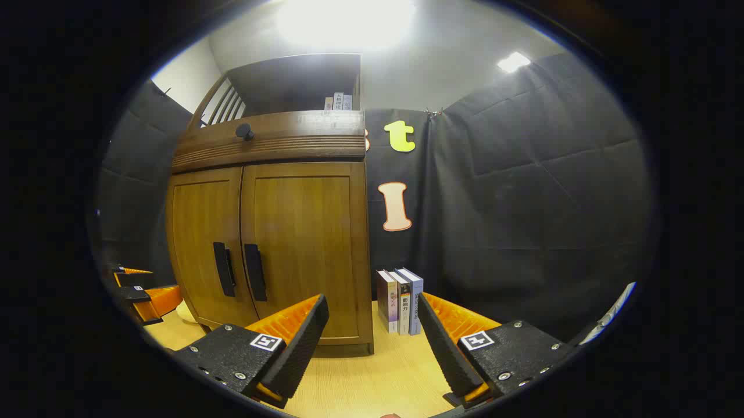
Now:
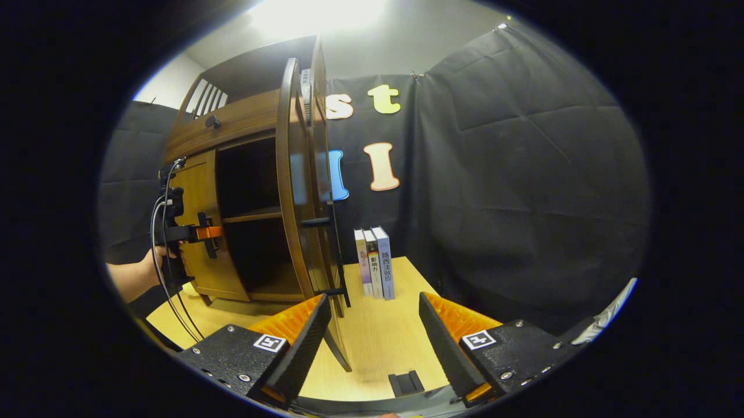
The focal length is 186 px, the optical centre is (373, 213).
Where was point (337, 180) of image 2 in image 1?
hidden
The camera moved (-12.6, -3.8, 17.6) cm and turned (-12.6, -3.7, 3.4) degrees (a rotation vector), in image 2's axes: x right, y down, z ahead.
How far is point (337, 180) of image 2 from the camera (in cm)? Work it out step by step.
In image 1: hidden, so can't triangulate
Estimated depth ~ 83.1 cm
